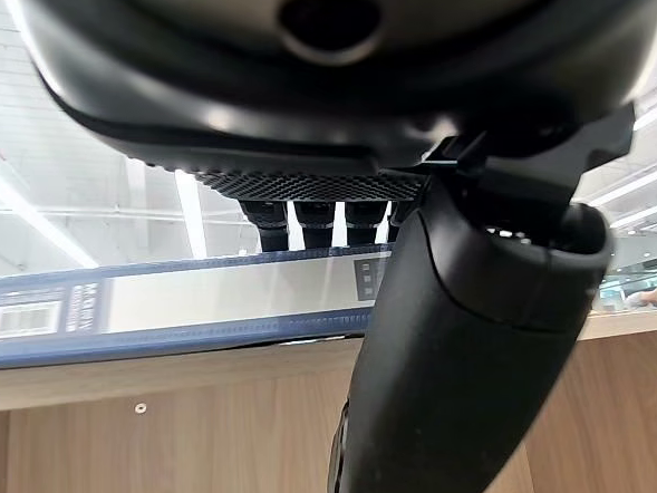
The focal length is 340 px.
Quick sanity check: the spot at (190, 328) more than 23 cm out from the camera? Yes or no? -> No.
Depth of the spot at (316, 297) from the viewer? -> 11.2 cm.
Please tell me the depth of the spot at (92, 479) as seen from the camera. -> 30.8 cm.
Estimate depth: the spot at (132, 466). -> 31.7 cm.
